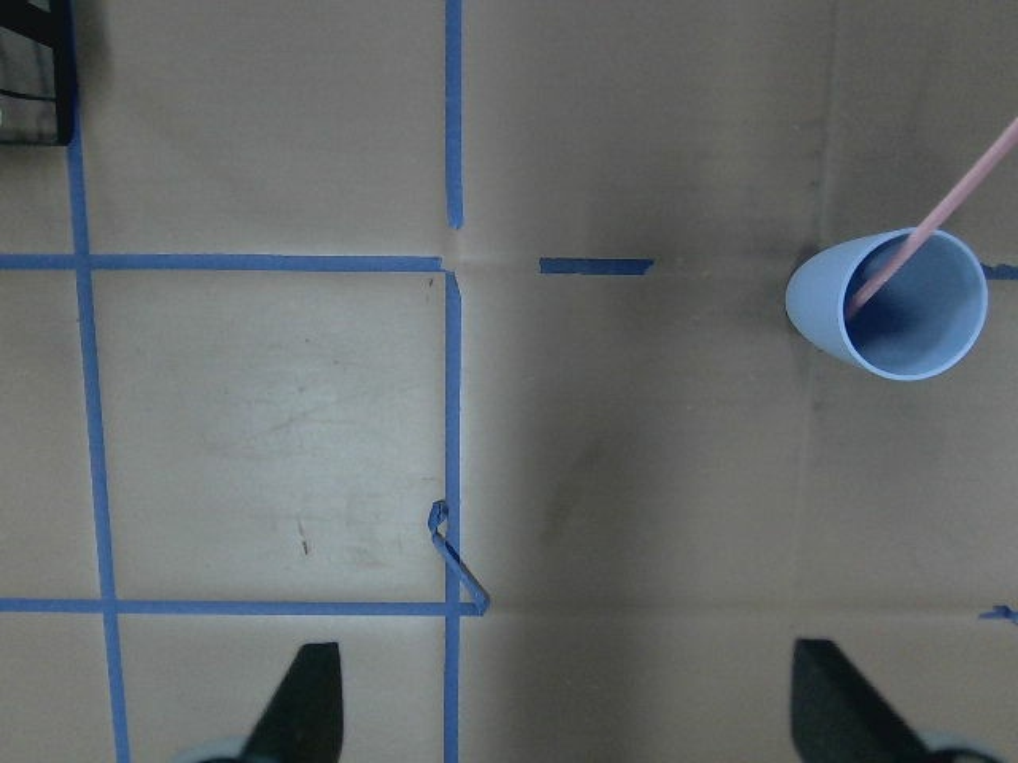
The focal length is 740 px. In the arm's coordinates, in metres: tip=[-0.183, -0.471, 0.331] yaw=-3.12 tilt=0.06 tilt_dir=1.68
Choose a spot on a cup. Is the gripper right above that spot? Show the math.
Cup: at (888, 307)
Spot straight below the gripper: (529, 389)
Offset right in the picture ≈ 0.221 m
Offset up in the picture ≈ 0.055 m
Picture right, in the arm's axes = (cos(yaw), sin(yaw)) = (cos(-3.12), sin(-3.12)) = (-1.000, -0.022)
Picture up, in the arm's axes = (-sin(yaw), cos(yaw)) = (0.022, -1.000)
Move = offset right × picture right + offset up × picture up = 0.221 × (-1.000, -0.022) + 0.055 × (0.022, -1.000) = (-0.220, -0.060) m
New position = tip + move = (-0.183, -0.471) + (-0.220, -0.060) = (-0.403, -0.531) m
Length of the move = √((-0.220)² + (-0.060)²) = 0.228 m
Lined up (within 0.02 m)? 0.228 ≥ 0.02, so no
